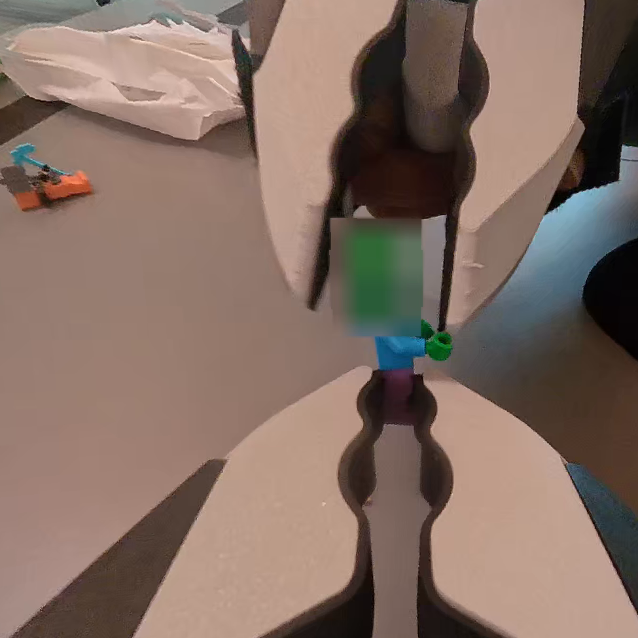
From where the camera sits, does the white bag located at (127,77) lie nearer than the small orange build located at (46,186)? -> no
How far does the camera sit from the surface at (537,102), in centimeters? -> about 12.2 cm
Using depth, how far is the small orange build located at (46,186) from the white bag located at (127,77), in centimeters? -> about 15.2 cm
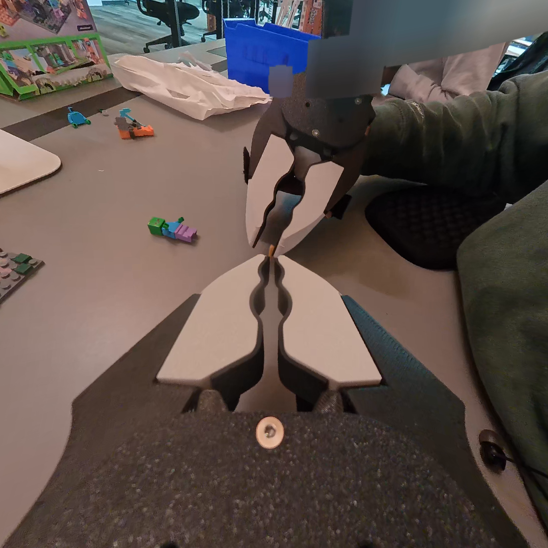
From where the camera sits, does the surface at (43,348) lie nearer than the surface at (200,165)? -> yes
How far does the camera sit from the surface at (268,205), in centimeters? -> about 19.1 cm
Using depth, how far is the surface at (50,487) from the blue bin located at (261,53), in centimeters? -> about 67.7 cm
